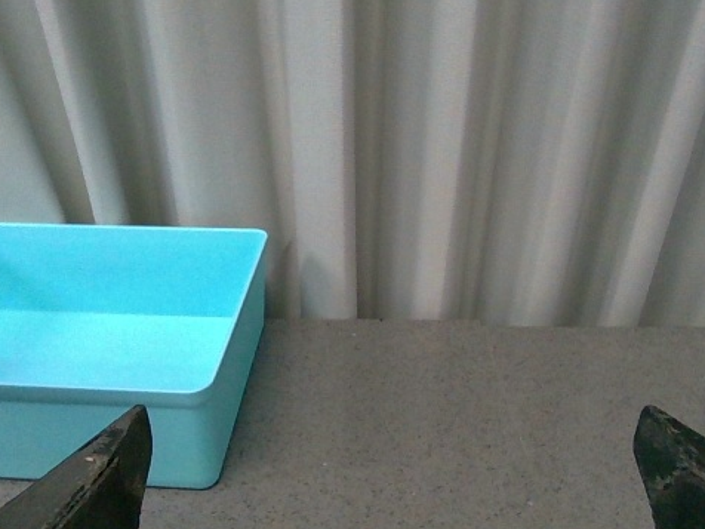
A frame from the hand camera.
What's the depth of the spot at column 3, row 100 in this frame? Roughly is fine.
~52 centimetres
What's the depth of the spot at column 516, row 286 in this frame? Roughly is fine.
~64 centimetres
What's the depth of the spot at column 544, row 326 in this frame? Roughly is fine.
~61 centimetres
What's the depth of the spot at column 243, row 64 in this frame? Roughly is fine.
~53 centimetres
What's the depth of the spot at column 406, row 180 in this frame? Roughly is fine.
~58 centimetres
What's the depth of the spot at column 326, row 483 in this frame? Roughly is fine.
~42 centimetres
